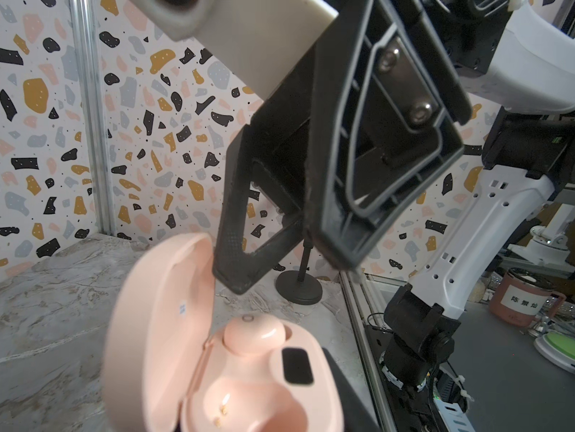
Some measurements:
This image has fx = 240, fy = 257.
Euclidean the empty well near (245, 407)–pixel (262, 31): 133 mm
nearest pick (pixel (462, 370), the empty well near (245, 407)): the empty well near (245, 407)
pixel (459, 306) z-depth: 344 mm
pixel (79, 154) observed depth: 581 mm
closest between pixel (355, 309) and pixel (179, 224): pixel (355, 309)
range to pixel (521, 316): 614 mm
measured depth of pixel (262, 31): 111 mm
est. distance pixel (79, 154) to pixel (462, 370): 969 mm
